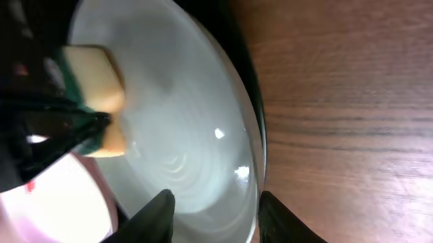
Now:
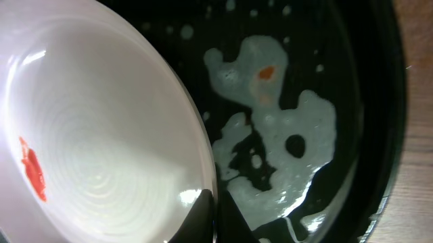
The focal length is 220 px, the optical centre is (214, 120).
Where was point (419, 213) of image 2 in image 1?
[334, 197]
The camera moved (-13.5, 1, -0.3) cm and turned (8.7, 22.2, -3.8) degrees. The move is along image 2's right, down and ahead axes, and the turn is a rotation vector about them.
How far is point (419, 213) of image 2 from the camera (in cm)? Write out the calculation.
In image 1: (334, 197)
Lens distortion: small
Without the rotation = (334, 197) rotated by (-8.7, -22.2, 3.8) degrees = (237, 230)
Parallax in x = 237 - 419 = -182 px
Pixels from centre = 237 - 214 = 23 px
Depth = (focal length × move right - pixels from centre × move ahead) / parallax = (220 × (-13.5) - 23 × (-0.3)) / (-182) = (-2970 - (-6.9)) / (-182) = -2963.1 / (-182) = 16.3 cm
